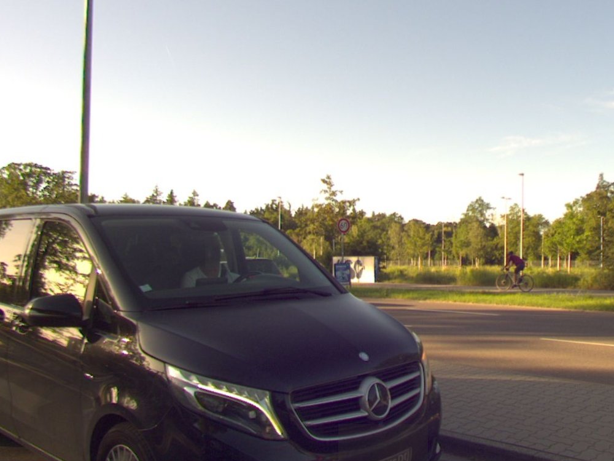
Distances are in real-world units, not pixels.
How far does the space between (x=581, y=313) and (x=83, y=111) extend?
1283 centimetres

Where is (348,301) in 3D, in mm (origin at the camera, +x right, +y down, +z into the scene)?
(267, 436, 3865)

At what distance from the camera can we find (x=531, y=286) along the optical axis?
77.9 feet

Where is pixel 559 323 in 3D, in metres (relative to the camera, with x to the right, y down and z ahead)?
(5.45, 1.96, 12.66)

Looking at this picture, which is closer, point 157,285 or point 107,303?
point 157,285

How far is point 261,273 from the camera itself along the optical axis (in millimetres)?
4180

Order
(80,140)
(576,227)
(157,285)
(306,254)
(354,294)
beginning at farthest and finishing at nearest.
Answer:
(576,227) > (80,140) > (306,254) > (354,294) > (157,285)

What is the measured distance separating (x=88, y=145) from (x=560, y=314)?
1174cm

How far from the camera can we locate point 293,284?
3.87 m

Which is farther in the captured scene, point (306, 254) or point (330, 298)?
point (306, 254)

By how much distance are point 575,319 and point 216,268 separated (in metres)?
11.2

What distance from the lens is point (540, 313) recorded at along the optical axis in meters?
15.4

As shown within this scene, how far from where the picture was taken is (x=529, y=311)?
1608 cm

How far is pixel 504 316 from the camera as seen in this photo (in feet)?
46.5

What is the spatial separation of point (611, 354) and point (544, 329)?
337 cm

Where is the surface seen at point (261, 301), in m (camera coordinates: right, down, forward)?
(-0.26, 0.40, 3.62)

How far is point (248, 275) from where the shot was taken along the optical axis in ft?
13.8

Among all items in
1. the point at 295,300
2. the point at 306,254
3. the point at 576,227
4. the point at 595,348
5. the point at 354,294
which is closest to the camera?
the point at 295,300

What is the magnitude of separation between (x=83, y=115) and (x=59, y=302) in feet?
30.3

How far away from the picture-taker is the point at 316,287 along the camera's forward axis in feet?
13.2

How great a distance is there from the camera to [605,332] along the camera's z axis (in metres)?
11.0

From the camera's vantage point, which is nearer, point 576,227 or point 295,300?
point 295,300

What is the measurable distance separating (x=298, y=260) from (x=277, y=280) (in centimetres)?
30
